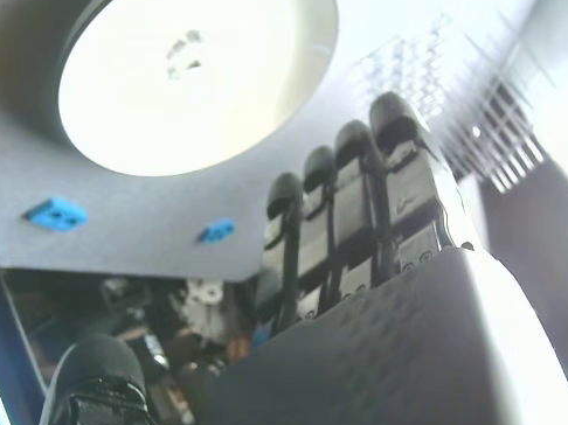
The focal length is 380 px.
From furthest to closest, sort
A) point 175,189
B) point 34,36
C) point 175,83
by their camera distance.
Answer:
1. point 175,189
2. point 175,83
3. point 34,36

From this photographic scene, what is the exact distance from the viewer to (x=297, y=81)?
0.320 meters

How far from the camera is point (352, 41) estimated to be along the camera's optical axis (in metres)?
0.339

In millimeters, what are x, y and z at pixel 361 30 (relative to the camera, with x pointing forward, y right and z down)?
(334, 65, -150)

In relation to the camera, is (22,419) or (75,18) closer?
(75,18)

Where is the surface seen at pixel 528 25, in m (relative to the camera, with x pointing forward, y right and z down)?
(0.458, 0.287, -0.220)

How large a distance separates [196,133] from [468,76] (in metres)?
0.392

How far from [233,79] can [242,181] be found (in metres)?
0.165

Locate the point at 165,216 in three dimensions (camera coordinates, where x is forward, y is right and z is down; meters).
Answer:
(0.436, -0.131, 0.005)

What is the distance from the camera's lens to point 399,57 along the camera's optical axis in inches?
15.56

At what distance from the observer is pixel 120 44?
0.759 ft

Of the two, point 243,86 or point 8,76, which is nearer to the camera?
point 8,76

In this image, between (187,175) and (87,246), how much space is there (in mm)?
130

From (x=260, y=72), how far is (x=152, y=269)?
351mm

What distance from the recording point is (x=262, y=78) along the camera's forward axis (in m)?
0.319

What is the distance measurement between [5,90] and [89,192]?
12.5 centimetres

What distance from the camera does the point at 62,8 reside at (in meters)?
0.197

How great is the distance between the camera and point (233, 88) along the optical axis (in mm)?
315

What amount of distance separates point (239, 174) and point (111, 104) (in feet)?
0.651

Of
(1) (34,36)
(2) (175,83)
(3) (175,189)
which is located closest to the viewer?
(1) (34,36)

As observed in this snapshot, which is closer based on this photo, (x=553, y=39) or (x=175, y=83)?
(x=175, y=83)

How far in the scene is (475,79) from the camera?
542 mm

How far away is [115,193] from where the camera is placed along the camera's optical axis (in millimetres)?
351
